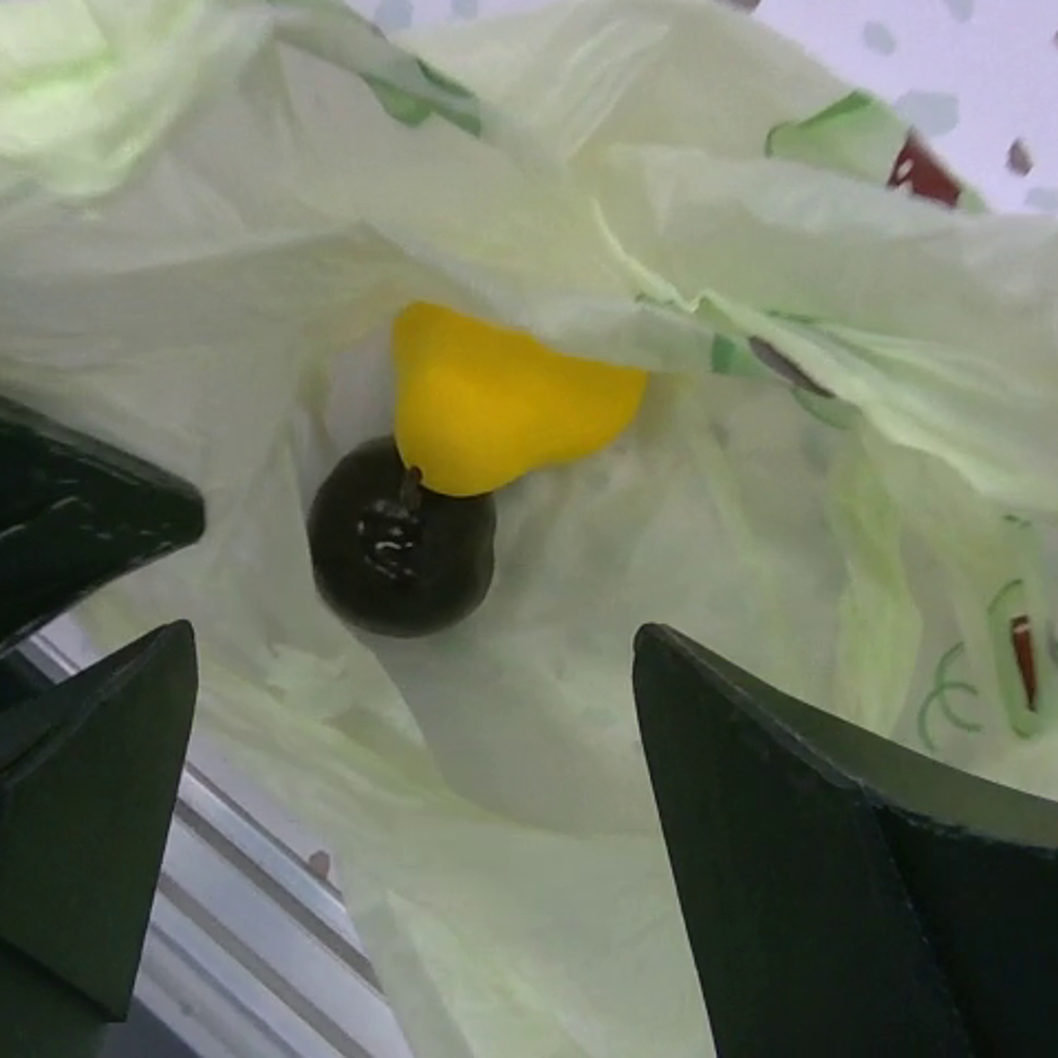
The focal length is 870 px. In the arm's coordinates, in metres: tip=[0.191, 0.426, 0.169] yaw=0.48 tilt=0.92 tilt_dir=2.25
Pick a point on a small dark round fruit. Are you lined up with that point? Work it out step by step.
Small dark round fruit: at (400, 552)
Spot straight below the gripper: (532, 603)
Offset right in the image ≈ -0.033 m
Offset up in the image ≈ 0.017 m
Image right, in the arm's axes = (cos(yaw), sin(yaw)) = (cos(0.48), sin(0.48)) = (0.887, 0.462)
Image up, in the arm's axes = (-sin(yaw), cos(yaw)) = (-0.462, 0.887)
Move = offset right × image right + offset up × image up = -0.033 × (0.887, 0.462) + 0.017 × (-0.462, 0.887) = (-0.037, 0.000) m
New position = tip + move = (0.191, 0.426) + (-0.037, 0.000) = (0.154, 0.426) m
Distance to move = √((-0.037)² + 0.000²) = 0.037 m
Lined up (within 0.02 m)? 0.037 ≥ 0.02, so no
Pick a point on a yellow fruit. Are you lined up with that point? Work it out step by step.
Yellow fruit: at (494, 406)
Spot straight below the gripper: (532, 603)
Offset right in the image ≈ 0.000 m
Offset up in the image ≈ 0.055 m
Image right, in the arm's axes = (cos(yaw), sin(yaw)) = (cos(0.48), sin(0.48)) = (0.887, 0.462)
Image up, in the arm's axes = (-sin(yaw), cos(yaw)) = (-0.462, 0.887)
Move = offset right × image right + offset up × image up = 0.000 × (0.887, 0.462) + 0.055 × (-0.462, 0.887) = (-0.025, 0.049) m
New position = tip + move = (0.191, 0.426) + (-0.025, 0.049) = (0.166, 0.475) m
Distance to move = √((-0.025)² + 0.049²) = 0.055 m
Lined up (within 0.02 m)? 0.055 ≥ 0.02, so no
